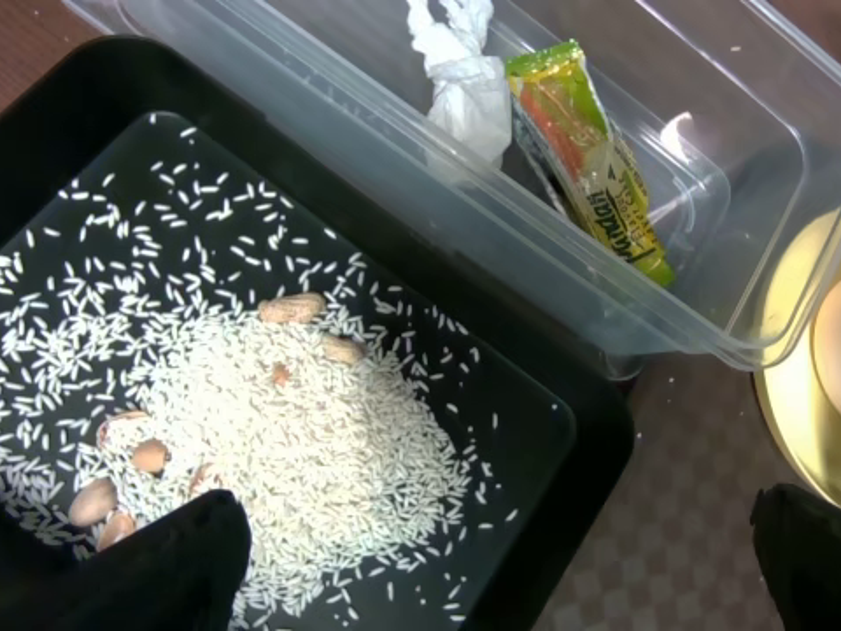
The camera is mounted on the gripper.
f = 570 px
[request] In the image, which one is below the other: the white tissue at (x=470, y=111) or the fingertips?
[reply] the fingertips
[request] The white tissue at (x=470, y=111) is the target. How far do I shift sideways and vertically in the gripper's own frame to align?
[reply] 11 millimetres left / 43 millimetres up
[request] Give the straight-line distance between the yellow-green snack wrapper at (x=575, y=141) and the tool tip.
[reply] 221 millimetres
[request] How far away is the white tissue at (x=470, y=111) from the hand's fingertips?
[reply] 200 millimetres
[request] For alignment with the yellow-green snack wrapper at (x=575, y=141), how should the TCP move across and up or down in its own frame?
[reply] 39 millimetres right / 27 millimetres up
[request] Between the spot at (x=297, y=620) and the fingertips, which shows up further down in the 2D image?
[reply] the spot at (x=297, y=620)
